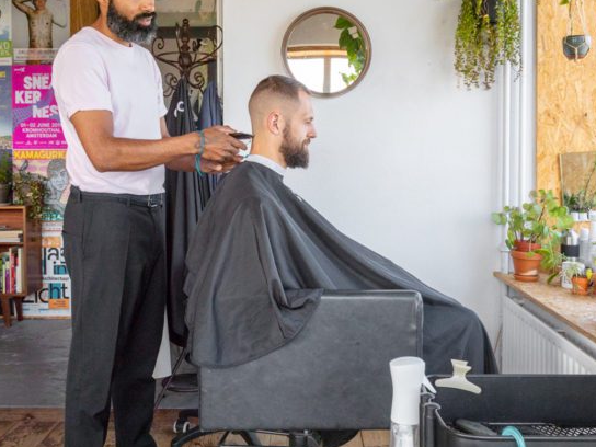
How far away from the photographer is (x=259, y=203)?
2187mm

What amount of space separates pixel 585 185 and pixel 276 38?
1.32 meters

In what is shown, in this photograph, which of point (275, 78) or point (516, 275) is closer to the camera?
point (275, 78)

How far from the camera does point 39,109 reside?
208 inches

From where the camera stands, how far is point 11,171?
5.29 metres

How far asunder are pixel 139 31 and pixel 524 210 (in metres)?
1.62

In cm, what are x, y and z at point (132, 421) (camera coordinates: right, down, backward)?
(-50, 59, -240)

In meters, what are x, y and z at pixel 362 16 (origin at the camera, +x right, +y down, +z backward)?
(0.26, -0.83, -3.18)

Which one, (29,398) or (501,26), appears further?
(29,398)

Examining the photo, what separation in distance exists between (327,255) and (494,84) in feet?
3.93

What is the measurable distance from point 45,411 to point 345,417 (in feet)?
6.24

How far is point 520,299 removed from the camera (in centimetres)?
308

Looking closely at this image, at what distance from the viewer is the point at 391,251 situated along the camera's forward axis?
10.7 feet

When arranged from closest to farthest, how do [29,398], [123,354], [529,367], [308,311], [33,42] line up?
[308,311], [123,354], [529,367], [29,398], [33,42]

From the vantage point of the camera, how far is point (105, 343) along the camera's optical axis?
2147 mm

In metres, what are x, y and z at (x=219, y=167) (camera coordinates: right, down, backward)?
(-0.23, -0.16, -2.31)

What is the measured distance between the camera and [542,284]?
291 cm

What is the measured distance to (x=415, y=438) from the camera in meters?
1.30

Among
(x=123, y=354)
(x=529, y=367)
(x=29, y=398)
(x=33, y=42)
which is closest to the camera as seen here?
(x=123, y=354)

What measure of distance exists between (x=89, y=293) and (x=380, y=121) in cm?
151

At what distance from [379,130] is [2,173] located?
10.1ft

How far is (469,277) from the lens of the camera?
3271 mm

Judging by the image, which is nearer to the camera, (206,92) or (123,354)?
(123,354)
